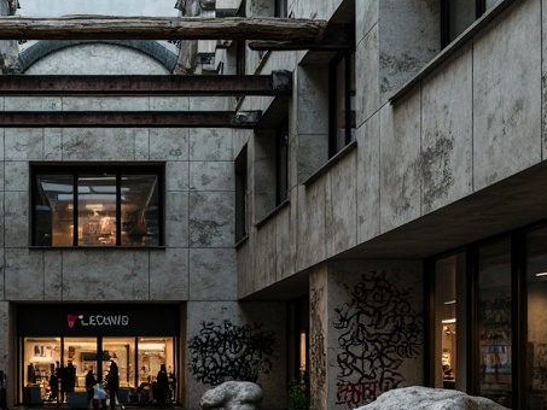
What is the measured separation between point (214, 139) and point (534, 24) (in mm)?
25585

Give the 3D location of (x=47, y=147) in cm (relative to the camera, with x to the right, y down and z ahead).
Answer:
(-638, -160, 3700)

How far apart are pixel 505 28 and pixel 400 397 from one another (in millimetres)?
4226

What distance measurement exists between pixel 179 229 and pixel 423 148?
21719mm

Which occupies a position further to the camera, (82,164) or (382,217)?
(82,164)

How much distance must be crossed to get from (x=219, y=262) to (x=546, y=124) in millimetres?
25700

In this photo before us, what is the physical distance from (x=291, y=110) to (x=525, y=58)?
515 inches

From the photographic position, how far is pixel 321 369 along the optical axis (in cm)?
2172

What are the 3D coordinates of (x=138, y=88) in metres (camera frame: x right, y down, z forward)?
(-2.70, -2.33, 26.33)

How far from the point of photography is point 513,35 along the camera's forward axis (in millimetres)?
12531

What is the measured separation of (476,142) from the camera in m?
13.7

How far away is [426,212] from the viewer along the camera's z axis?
1542 cm

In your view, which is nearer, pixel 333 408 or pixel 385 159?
pixel 385 159

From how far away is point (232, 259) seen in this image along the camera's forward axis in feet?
121

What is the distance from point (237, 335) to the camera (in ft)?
120

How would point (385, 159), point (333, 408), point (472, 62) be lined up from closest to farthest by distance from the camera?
point (472, 62) → point (385, 159) → point (333, 408)

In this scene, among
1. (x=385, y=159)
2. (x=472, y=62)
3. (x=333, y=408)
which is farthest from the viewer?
(x=333, y=408)

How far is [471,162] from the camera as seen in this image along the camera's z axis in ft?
45.3

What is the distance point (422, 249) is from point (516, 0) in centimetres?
748

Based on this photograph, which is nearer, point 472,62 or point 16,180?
point 472,62

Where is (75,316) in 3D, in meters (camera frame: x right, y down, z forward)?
(-5.57, 3.16, 37.11)

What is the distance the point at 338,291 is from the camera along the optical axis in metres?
21.3

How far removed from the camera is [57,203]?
37.4m
